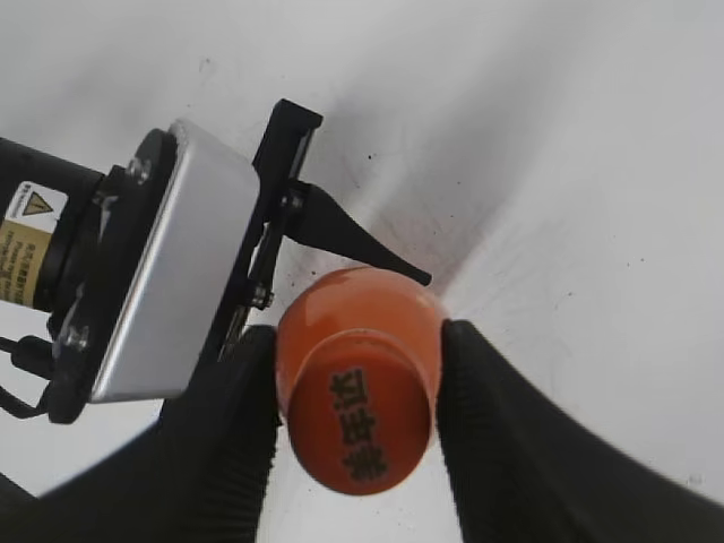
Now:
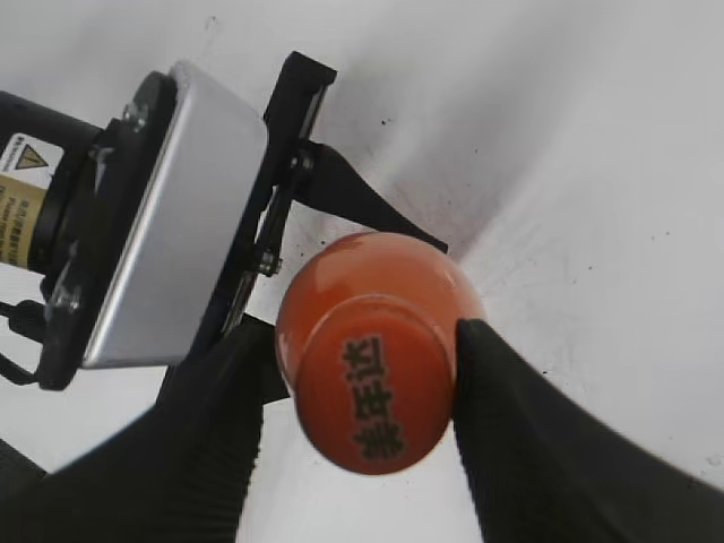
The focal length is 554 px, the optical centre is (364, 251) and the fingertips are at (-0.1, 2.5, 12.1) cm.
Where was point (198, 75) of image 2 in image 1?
[196, 131]
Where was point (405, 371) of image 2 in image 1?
[387, 400]
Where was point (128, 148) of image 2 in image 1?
[132, 199]
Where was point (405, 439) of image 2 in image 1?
[388, 462]
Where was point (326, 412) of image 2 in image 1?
[314, 437]
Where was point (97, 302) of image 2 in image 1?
[104, 340]
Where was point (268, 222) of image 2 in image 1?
[260, 257]
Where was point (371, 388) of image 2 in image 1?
[356, 415]
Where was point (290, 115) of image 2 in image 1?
[279, 158]
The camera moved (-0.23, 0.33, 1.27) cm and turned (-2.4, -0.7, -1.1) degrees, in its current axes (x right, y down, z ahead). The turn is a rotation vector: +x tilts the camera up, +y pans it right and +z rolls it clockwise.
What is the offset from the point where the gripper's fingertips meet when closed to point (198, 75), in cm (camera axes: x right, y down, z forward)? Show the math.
In image 1: (196, 131)
Lens distortion: small
Corrected for the turn = (196, 131) rotated by (2.4, 0.7, 1.1) degrees = (204, 104)
Shift in y = 104 - 75 = 29 px
Pixels from centre = 104 - 251 = -147 px
Depth = (focal length · move down - pixels from centre · move ahead) / shift = (554 · 0.33 - (-147) · 1.27) / 29 = (182.82 - (-186.69)) / 29 = 369.51 / 29 = 12.7 cm
Right of the camera = (x - centre x) · depth / focal length = (198 - 364) · 12.7 / 554 = -3.8 cm
Down from the camera = (y - centre y) · depth / focal length = (75 - 251) · 12.7 / 554 = -4.0 cm
From the fingertips = (right, down, depth) - fingertips = (-3.8, -4.0, 12.7) - (-0.1, 2.5, 12.1) = (-3.7, -6.5, 0.6) cm
Between the fingers? no
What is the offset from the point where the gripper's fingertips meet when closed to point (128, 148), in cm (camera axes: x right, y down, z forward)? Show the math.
In image 1: (132, 199)
Lens distortion: small
Corrected for the turn = (132, 199) rotated by (2.4, 0.7, 1.1) degrees = (140, 171)
Shift in y = 171 - 148 = 23 px
Pixels from centre = 171 - 251 = -80 px
Depth = (focal length · move down - pixels from centre · move ahead) / shift = (554 · 0.33 - (-80) · 1.27) / 23 = (182.82 - (-101.6)) / 23 = 284.42 / 23 = 12.4 cm
Right of the camera = (x - centre x) · depth / focal length = (128 - 364) · 12.4 / 554 = -5.3 cm
Down from the camera = (y - centre y) · depth / focal length = (148 - 251) · 12.4 / 554 = -2.3 cm
From the fingertips = (right, down, depth) - fingertips = (-5.3, -2.3, 12.4) - (-0.1, 2.5, 12.1) = (-5.2, -4.8, 0.3) cm
Between the fingers? no
